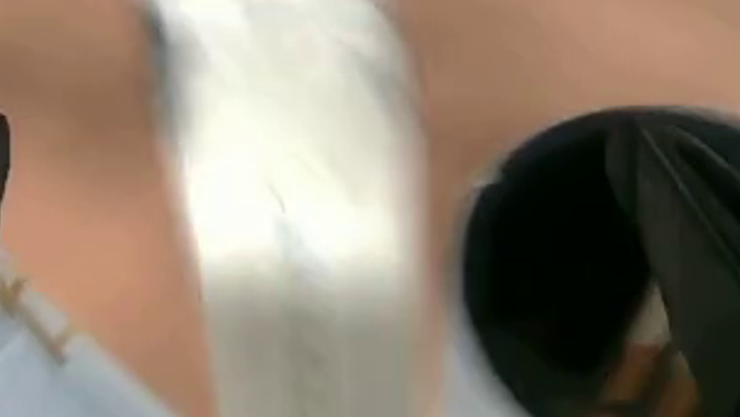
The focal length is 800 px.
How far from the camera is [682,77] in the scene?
0.602m

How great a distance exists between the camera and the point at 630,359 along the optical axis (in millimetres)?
259

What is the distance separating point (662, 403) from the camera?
0.249 m

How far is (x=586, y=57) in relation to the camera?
622 mm

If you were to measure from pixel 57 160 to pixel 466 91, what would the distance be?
1.054 feet

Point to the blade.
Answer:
(295,204)

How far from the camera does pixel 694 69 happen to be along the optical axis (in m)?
0.604

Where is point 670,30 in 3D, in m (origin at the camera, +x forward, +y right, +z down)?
(0.630, 0.222, -0.135)

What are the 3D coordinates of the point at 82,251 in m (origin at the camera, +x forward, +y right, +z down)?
(0.550, -0.205, 0.031)

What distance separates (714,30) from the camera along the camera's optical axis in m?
0.626

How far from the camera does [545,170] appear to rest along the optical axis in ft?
0.998

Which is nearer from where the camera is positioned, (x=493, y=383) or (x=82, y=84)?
(x=493, y=383)

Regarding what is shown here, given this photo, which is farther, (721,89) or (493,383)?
(721,89)

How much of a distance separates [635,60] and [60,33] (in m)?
0.491

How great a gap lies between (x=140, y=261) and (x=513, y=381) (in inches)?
13.79

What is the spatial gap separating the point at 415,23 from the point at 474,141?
0.138 meters

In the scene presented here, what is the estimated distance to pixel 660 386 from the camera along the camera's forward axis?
0.252 metres
